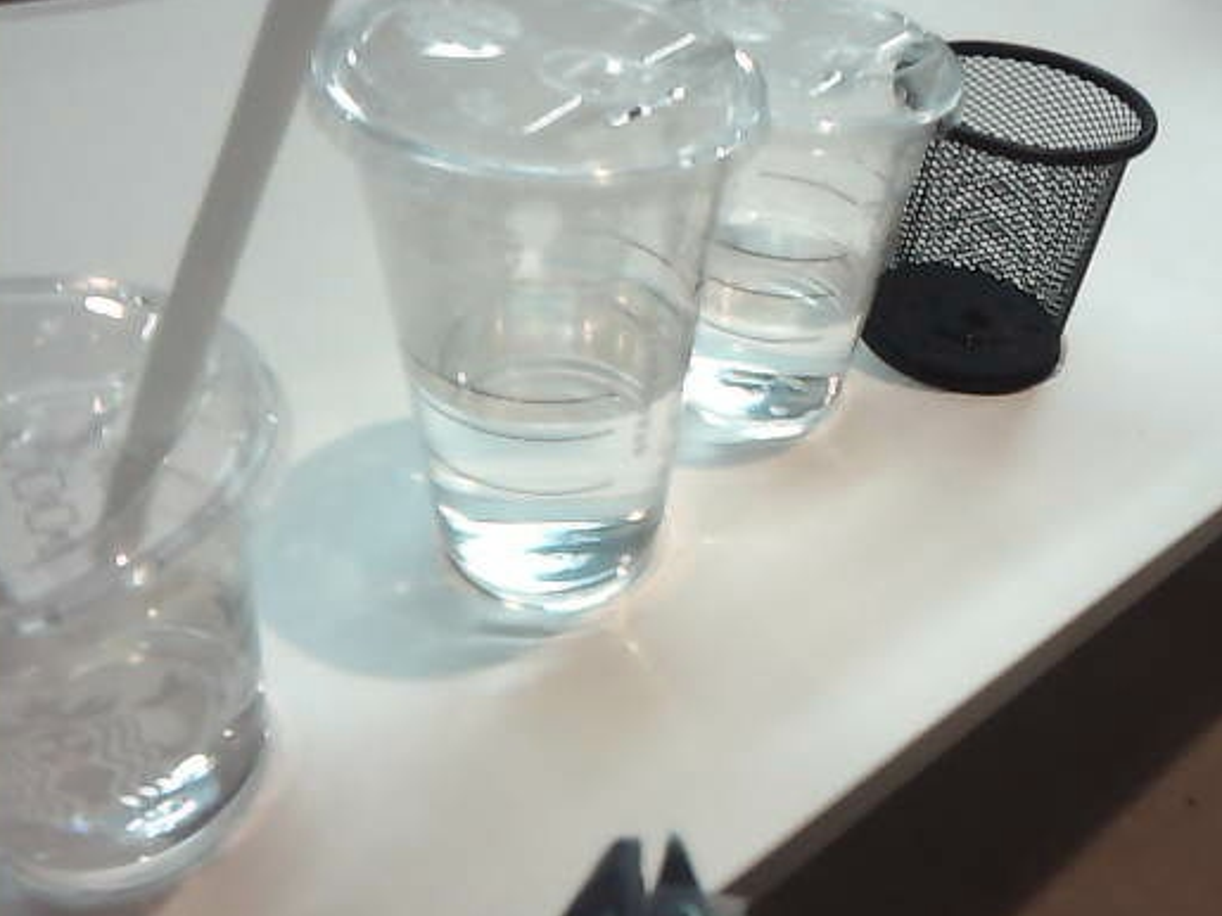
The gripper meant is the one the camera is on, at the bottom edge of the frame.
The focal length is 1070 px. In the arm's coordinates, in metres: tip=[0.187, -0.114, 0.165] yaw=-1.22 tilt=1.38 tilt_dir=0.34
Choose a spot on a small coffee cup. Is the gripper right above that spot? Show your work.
Small coffee cup: pixel (107, 589)
Going straight down, the gripper lands: below the picture
Offset right in the picture ≈ -0.091 m
Offset up in the picture ≈ 0.068 m
Picture right, in the arm's axes = (cos(yaw), sin(yaw)) = (cos(-1.22), sin(-1.22)) = (0.344, -0.939)
Picture up, in the arm's axes = (-sin(yaw), cos(yaw)) = (0.939, 0.344)
Move = offset right * picture right + offset up * picture up = -0.091 * (0.344, -0.939) + 0.068 * (0.939, 0.344) = (0.033, 0.109) m
Goal = tip + move = (0.187, -0.114) + (0.033, 0.109) = (0.220, -0.005) m
Length of the move = sqrt(0.033^2 + 0.109^2) = 0.114 m
Lined up (within 0.02 m)? 0.114 >= 0.02, so no
